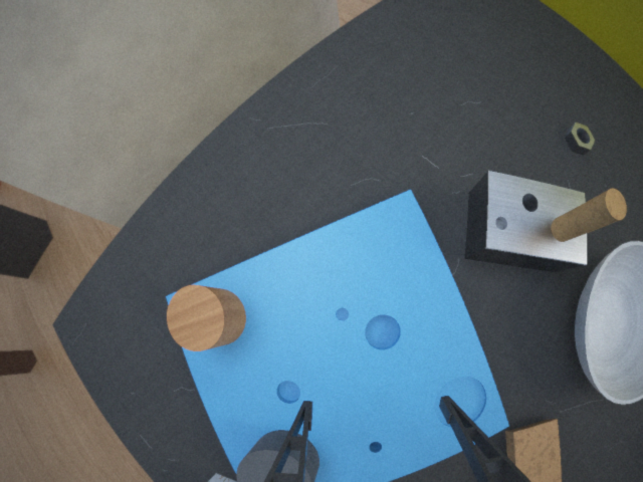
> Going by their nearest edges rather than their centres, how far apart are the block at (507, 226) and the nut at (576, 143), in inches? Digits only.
2.7
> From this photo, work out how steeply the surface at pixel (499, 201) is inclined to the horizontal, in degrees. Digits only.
0
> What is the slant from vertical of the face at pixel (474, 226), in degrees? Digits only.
0
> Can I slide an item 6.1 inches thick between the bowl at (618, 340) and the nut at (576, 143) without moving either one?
no
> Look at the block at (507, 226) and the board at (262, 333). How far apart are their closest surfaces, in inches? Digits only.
0.7
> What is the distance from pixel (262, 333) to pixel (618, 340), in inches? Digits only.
12.0
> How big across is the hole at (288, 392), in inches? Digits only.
0.7
